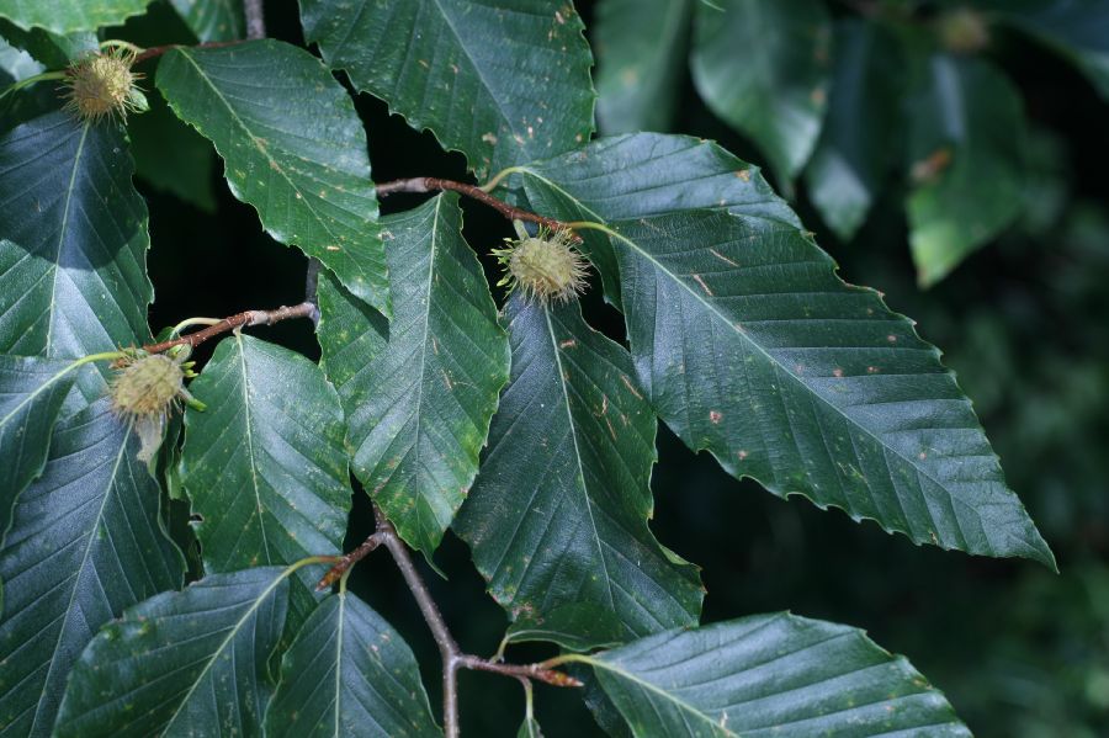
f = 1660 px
* **the spiny seed husk at pixel (546, 267) aperture needed:** 0.02 m.
* **the spiky bur cluster at pixel (150, 393) camera depth:** 0.31 m.
* **distance from camera to the spiny seed husk at pixel (546, 267):** 0.33 m.
